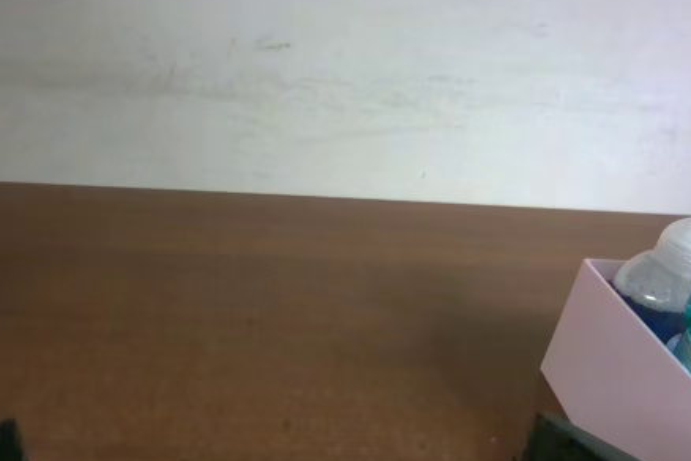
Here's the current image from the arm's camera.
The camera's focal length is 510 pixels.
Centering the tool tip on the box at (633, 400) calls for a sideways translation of 18.8 cm right.
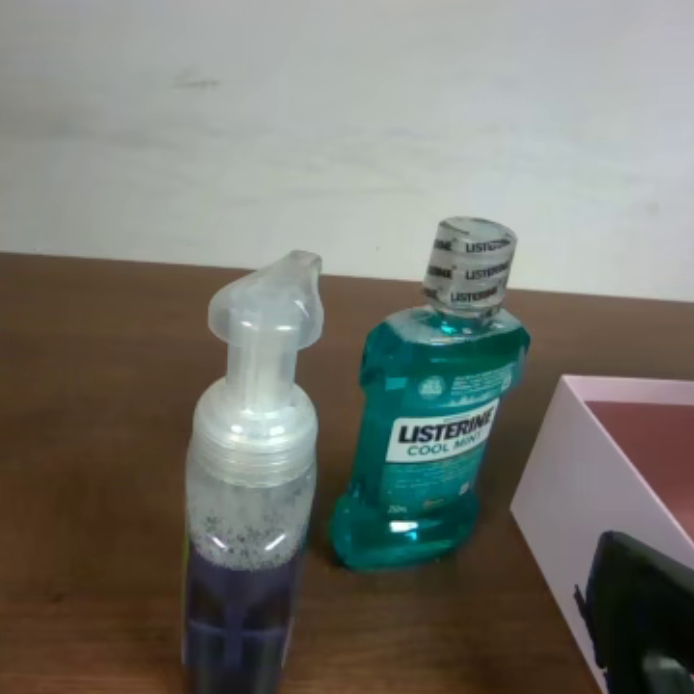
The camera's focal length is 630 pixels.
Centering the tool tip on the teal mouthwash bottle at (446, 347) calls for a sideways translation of 6.1 cm right.
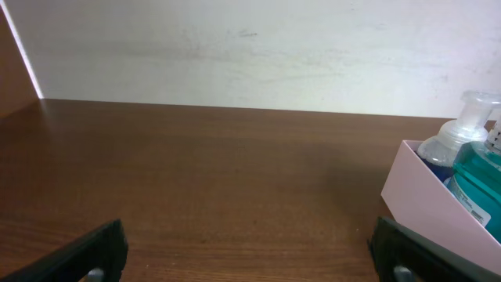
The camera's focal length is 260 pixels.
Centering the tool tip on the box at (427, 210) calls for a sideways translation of 18.8 cm right.
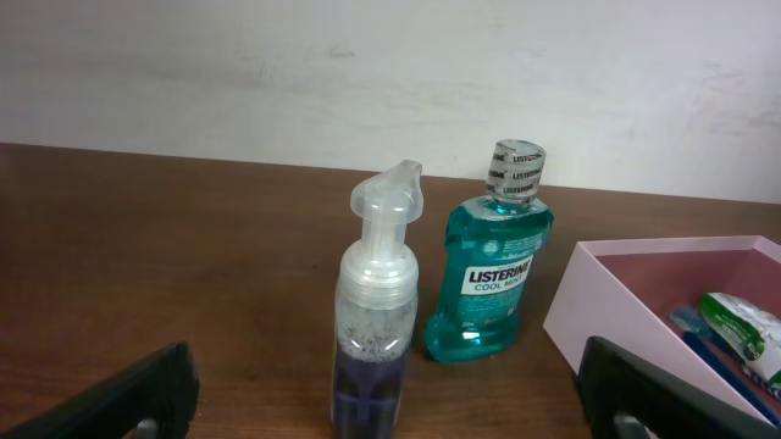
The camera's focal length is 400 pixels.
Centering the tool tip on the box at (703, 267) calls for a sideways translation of 28.3 cm right.
